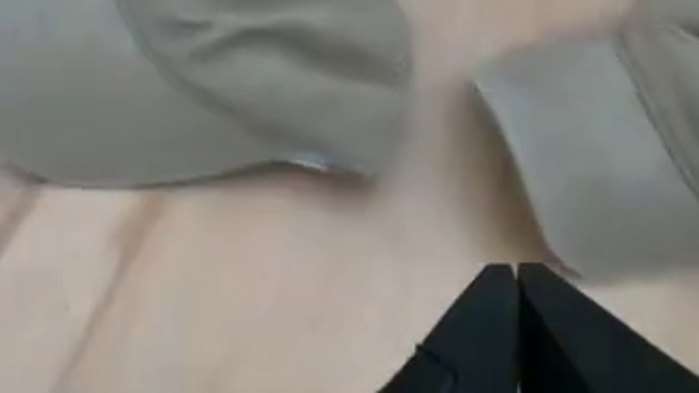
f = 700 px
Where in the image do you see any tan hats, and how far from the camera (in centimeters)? column 695, row 150, 29.3 cm
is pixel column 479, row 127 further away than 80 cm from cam Nope
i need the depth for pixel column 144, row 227 30.5 cm
